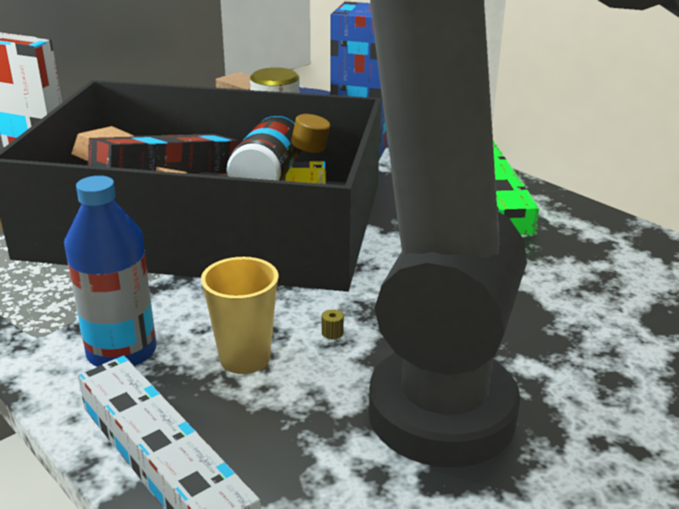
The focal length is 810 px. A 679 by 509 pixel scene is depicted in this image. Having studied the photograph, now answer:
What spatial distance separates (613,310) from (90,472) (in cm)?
52.3

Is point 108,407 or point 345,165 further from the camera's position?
point 345,165

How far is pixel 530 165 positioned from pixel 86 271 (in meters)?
2.198

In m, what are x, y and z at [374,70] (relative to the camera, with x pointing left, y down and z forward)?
(-0.046, -0.242, 1.069)

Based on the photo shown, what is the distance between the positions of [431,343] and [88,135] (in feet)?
1.721

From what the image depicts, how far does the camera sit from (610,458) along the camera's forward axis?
647mm

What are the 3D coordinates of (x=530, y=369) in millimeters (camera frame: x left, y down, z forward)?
(-175, 105, 743)

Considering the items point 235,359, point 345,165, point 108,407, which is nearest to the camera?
point 108,407

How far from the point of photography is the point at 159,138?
3.065 feet

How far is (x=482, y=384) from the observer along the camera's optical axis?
636 millimetres

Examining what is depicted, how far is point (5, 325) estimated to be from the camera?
79.6 cm

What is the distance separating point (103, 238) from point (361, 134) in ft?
1.452

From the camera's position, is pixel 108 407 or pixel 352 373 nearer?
pixel 108 407

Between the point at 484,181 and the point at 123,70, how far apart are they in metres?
1.050

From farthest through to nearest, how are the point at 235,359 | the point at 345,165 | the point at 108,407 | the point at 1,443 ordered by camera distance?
the point at 1,443 → the point at 345,165 → the point at 235,359 → the point at 108,407

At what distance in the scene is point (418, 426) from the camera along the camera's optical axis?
627mm

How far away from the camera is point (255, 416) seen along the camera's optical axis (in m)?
0.687

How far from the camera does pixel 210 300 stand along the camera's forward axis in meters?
0.696

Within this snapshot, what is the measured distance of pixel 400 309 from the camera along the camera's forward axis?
0.584 meters

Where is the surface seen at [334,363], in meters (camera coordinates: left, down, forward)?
(0.004, 0.100, 0.748)

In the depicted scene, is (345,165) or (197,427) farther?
(345,165)

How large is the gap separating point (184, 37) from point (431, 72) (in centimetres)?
109.0

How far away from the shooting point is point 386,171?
110.9 cm
